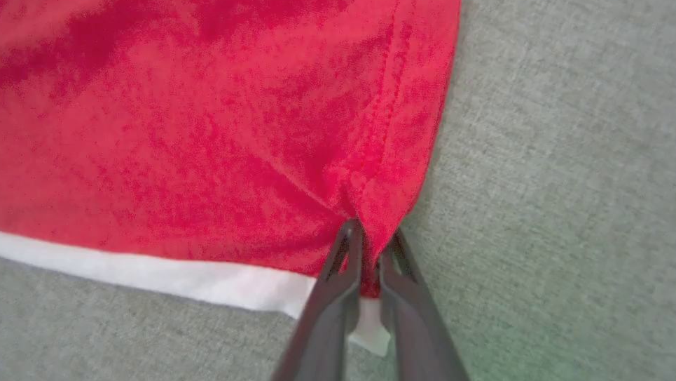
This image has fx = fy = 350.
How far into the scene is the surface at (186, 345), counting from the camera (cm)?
Approximately 9.8 cm.
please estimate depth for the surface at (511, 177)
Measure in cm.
Approximately 8.7 cm.
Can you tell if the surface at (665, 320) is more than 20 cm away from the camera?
No.
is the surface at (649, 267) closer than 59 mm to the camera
No.
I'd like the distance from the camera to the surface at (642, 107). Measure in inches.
Approximately 3.3 in.
